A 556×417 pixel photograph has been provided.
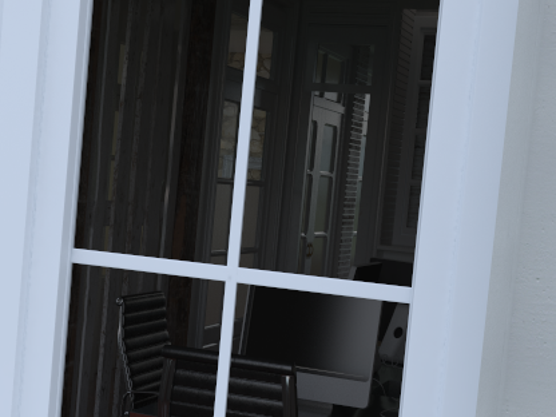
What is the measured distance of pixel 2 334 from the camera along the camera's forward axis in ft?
6.00

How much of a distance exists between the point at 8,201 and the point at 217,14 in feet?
14.9

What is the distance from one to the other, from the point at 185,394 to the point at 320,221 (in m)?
5.13

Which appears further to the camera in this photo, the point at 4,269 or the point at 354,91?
the point at 354,91

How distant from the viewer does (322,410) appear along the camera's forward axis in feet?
13.8

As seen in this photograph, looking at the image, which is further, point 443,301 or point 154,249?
point 154,249

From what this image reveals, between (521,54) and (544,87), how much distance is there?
19cm

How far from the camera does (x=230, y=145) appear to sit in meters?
6.78

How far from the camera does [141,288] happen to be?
18.9 feet

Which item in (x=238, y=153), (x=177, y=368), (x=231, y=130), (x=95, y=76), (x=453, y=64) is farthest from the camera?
(x=231, y=130)

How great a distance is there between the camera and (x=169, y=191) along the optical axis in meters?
5.96

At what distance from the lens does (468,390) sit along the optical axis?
5.26ft

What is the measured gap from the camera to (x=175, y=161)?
6008 mm

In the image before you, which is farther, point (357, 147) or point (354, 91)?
point (357, 147)

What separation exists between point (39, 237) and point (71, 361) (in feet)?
10.8

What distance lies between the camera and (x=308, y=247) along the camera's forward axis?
8.38 metres

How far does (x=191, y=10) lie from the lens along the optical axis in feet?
19.9

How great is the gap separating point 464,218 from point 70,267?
0.62 metres

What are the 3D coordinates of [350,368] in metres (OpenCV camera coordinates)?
(0.25, 0.55, 4.05)

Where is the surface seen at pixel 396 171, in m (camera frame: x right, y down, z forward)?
(0.75, -0.23, 7.64)

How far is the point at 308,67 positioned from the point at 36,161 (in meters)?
5.82

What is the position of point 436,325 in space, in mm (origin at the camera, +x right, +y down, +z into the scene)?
(215, 160, 1632)

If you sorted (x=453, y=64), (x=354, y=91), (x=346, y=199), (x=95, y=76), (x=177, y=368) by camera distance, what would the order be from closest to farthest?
(x=453, y=64) → (x=177, y=368) → (x=95, y=76) → (x=354, y=91) → (x=346, y=199)
